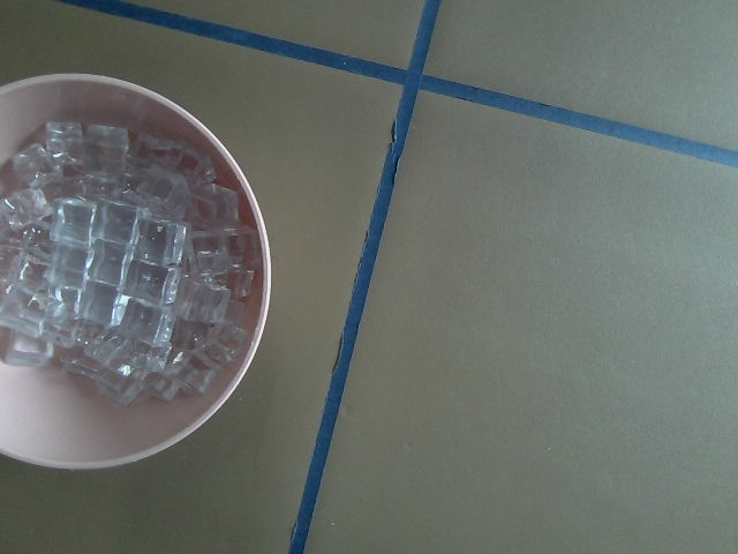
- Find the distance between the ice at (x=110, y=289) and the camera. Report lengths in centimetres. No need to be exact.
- Roughly 31 cm.
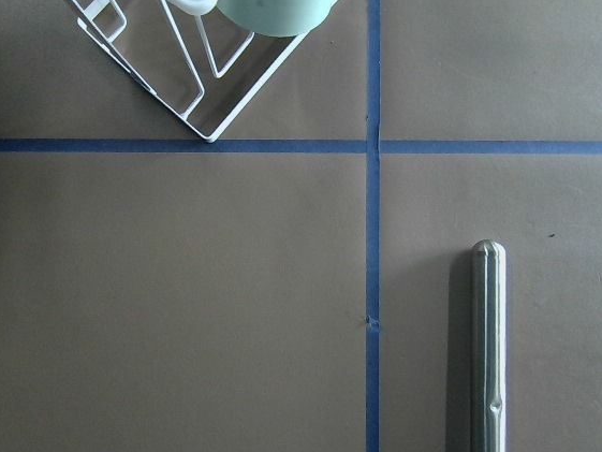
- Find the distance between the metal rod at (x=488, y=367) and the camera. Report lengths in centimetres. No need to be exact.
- Roughly 37 cm.
